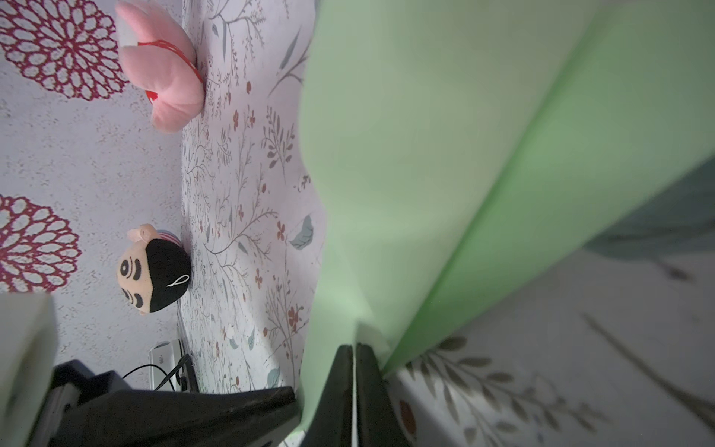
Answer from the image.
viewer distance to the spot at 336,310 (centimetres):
11.1
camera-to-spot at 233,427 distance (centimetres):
11.3
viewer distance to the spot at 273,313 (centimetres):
16.8
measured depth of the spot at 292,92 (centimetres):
14.2
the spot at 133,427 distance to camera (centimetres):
9.8
